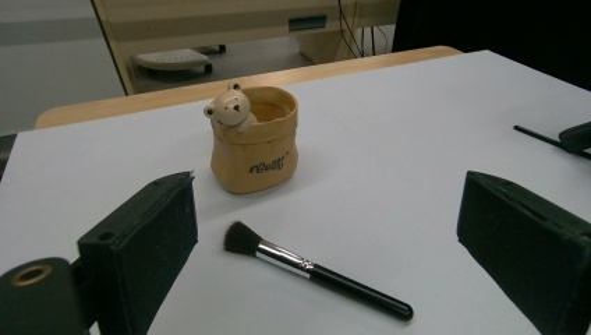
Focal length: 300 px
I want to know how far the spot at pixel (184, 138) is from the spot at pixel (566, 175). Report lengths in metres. 0.429 metres.
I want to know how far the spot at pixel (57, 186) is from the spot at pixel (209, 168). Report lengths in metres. 0.143 metres.
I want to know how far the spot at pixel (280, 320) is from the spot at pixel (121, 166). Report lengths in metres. 0.227 metres.
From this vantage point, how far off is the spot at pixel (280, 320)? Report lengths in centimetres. 20.0 centimetres.
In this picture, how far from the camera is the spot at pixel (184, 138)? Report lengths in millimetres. 351 millimetres.
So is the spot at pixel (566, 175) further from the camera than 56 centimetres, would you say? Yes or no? No.
